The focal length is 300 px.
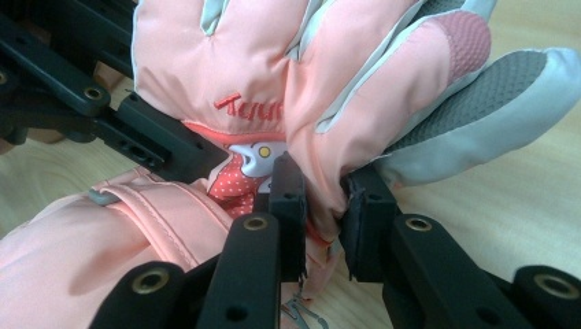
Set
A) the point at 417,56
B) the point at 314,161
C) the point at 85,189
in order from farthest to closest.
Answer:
the point at 85,189 > the point at 314,161 > the point at 417,56

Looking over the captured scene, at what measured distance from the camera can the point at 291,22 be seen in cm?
7.9

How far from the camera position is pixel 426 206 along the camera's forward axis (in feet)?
0.53

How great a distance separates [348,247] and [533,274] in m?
0.04

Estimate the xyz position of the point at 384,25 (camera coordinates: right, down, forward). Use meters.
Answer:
(0.022, -0.033, 0.071)

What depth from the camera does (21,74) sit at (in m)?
0.08

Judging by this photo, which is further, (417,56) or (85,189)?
(85,189)

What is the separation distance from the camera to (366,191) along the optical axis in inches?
3.09

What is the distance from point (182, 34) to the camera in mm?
98

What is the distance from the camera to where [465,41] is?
67 millimetres

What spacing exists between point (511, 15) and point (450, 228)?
0.524 ft

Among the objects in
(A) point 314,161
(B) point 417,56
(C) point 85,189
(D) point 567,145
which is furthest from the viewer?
(C) point 85,189

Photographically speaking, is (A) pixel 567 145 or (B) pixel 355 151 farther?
(A) pixel 567 145

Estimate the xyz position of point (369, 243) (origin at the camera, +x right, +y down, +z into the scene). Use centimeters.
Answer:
(2.0, 2.0, 7.7)

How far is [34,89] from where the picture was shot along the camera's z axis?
0.277ft

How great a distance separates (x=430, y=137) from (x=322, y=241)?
4.7 centimetres

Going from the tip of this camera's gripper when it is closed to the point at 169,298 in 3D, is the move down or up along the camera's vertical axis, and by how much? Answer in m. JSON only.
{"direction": "down", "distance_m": 0.017}

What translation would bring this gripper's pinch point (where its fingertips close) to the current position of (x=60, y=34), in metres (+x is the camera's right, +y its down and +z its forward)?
(-0.100, -0.058, 0.005)

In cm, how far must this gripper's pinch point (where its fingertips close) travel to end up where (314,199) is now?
2.2

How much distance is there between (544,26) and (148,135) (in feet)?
0.81

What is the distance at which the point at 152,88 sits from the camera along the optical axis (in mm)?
103

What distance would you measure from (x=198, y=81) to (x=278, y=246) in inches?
2.58

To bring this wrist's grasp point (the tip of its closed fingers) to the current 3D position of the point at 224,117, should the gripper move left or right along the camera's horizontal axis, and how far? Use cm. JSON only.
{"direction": "left", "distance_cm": 3.2}

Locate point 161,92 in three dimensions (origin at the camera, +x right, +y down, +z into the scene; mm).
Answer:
(-45, -25, 104)

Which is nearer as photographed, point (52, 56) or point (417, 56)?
point (417, 56)

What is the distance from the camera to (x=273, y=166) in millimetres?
93

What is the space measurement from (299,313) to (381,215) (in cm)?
10.5
